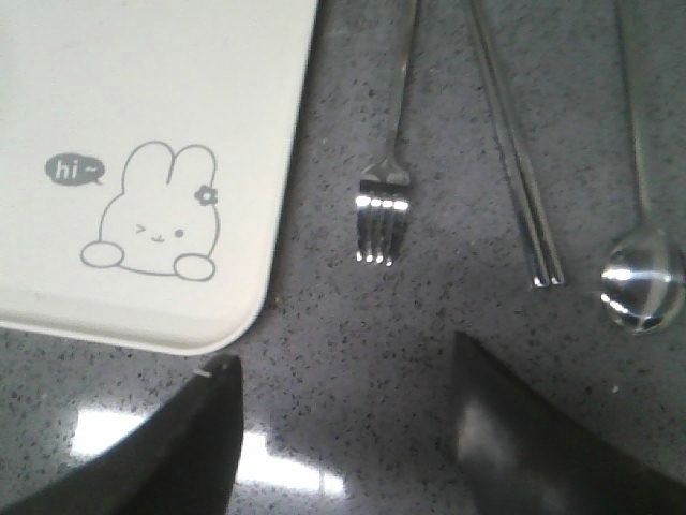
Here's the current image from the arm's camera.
From the camera's view, can you rule out the spoon at (642,280) being to the left of the grey bunny drawing at (157,214)?
Options: yes | no
yes
To make the chopsticks at (524,194)'s bounding box enclose the grey bunny drawing at (157,214) as well, do you extend it on the right or left side?
Options: left | right
left
Which edge of the image, right or left, should be trimmed inward to remove the chopsticks at (524,194) while keeping the spoon at (642,280)?
Options: left | right
left
